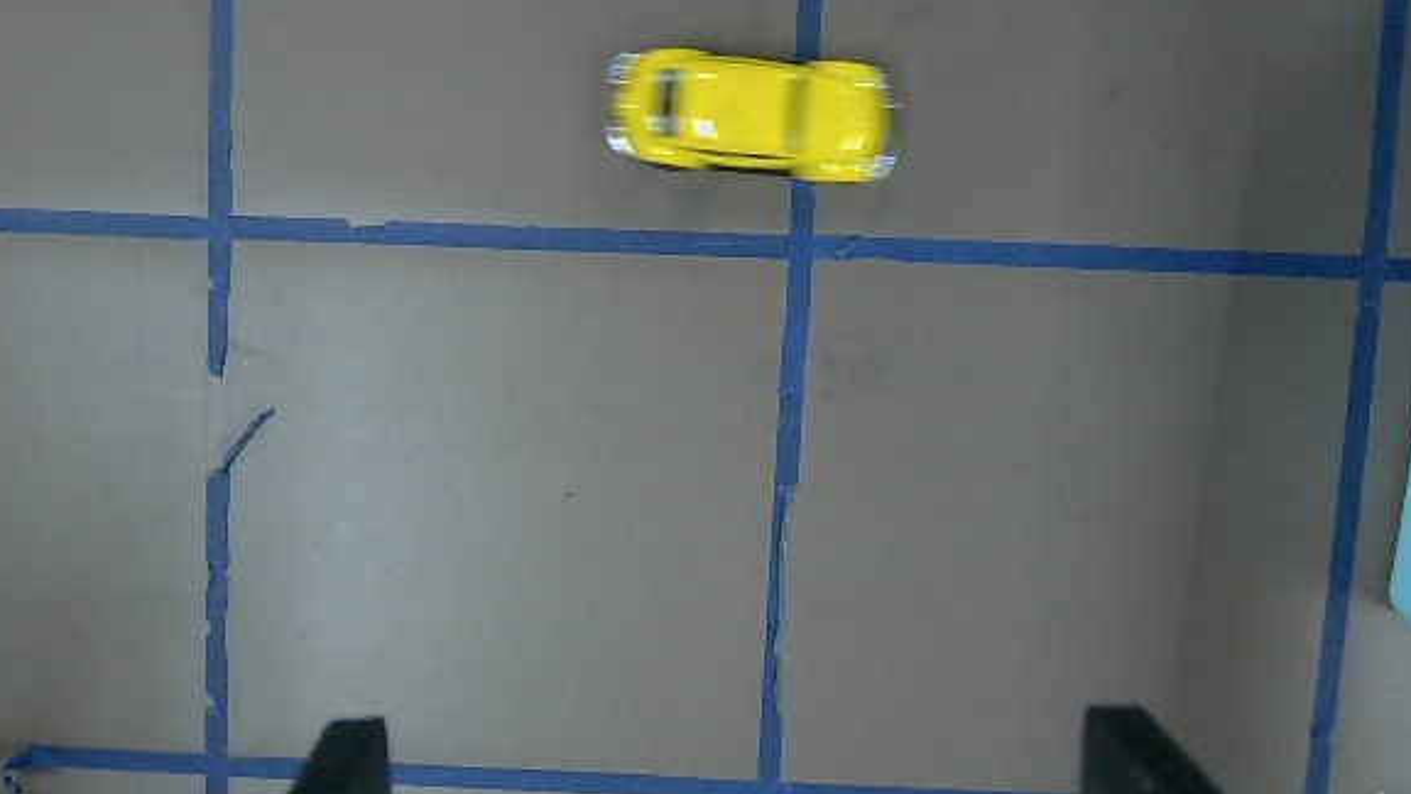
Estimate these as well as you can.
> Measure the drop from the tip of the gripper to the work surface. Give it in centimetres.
Around 33 cm
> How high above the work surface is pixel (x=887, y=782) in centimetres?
Around 0 cm
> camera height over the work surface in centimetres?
Around 48 cm
